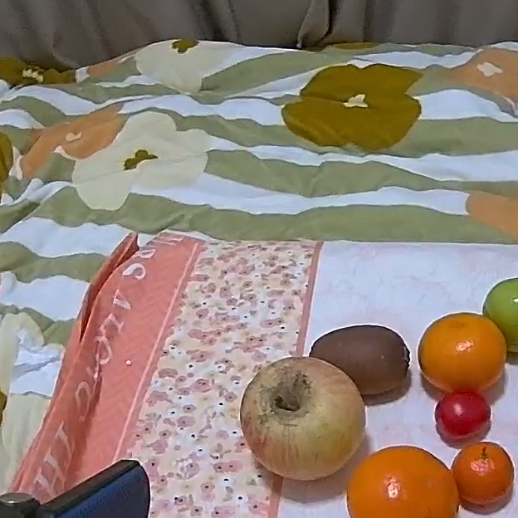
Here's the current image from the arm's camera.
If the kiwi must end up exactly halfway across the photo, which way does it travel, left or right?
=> left
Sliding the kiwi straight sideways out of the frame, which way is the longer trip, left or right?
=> left
